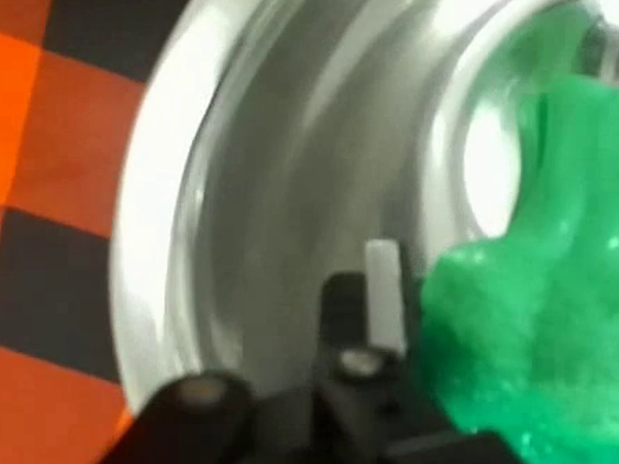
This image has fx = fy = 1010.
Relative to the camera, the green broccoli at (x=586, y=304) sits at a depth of 14.0 cm.
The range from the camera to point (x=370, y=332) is 13.9 cm.
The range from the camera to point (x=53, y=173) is 23.6 cm.
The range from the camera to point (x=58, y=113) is 22.9 cm.
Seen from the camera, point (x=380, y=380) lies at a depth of 12.2 cm.
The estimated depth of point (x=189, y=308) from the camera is 16.4 cm.
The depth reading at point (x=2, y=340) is 25.9 cm.
